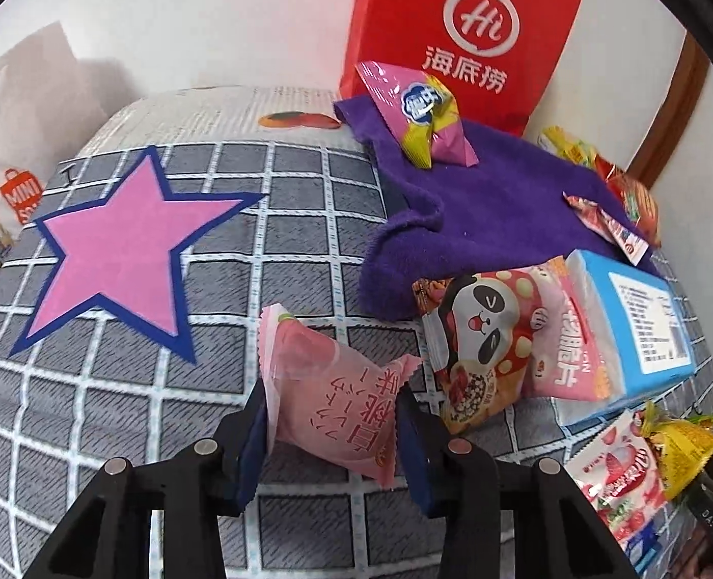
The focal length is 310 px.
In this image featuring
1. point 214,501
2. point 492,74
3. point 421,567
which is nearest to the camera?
point 214,501

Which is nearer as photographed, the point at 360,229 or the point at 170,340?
the point at 170,340

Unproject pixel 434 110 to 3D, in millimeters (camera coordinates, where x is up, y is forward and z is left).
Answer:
(146, 221, -66)

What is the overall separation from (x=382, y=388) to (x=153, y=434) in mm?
97

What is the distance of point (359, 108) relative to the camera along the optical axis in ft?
0.81

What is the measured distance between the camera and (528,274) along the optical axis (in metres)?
0.13

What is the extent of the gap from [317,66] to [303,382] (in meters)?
0.40

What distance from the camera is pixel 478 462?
67mm

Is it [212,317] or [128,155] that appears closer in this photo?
[212,317]

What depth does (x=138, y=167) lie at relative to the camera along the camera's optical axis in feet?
0.62

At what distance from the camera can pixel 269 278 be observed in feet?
0.52

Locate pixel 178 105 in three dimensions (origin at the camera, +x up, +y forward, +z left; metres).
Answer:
(0.219, 0.275, 0.200)

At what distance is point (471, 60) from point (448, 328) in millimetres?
293

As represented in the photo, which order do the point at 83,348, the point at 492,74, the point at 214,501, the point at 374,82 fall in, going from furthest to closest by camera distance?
the point at 492,74 → the point at 374,82 → the point at 83,348 → the point at 214,501

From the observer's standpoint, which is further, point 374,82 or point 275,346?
point 374,82

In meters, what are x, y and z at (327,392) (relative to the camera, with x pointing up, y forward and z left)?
(-0.035, 0.102, 0.010)

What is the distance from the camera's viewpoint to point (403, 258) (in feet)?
0.49

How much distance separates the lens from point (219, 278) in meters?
0.15

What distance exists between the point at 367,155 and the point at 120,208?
0.20 meters

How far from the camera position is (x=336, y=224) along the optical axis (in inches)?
7.53

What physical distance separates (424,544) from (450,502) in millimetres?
66

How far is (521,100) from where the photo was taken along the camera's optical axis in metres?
0.28

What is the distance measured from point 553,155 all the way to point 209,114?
0.40 m
